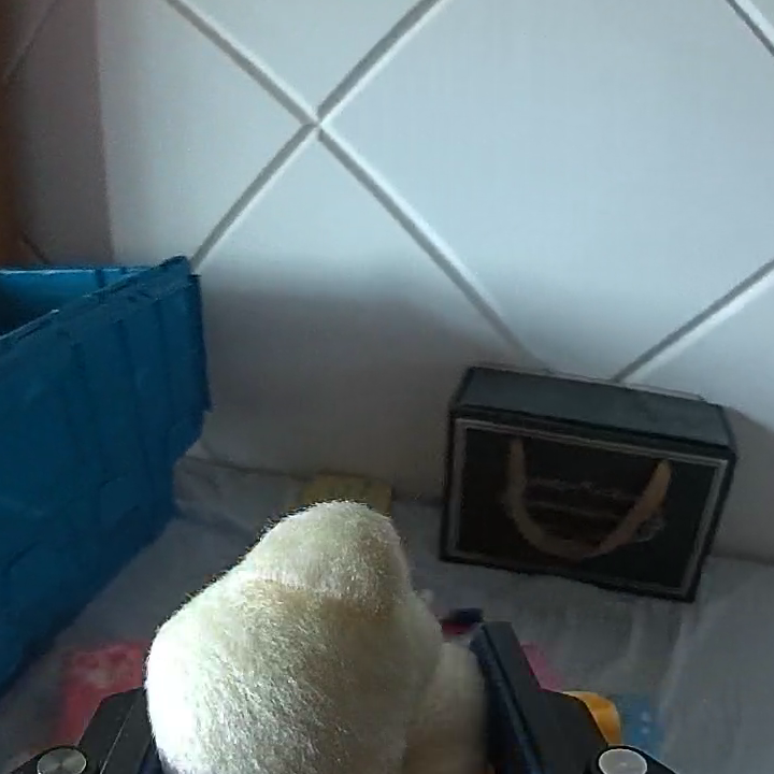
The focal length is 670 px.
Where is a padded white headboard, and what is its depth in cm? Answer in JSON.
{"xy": [573, 106], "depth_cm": 54.7}
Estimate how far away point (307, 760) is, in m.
0.080
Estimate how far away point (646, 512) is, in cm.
57.6
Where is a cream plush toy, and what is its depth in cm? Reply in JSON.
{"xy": [315, 698], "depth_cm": 8.3}
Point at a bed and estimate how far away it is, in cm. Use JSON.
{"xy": [767, 698], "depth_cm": 48.1}
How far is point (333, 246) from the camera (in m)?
0.703
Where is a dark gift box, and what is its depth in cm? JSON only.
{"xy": [584, 483], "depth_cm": 58.7}
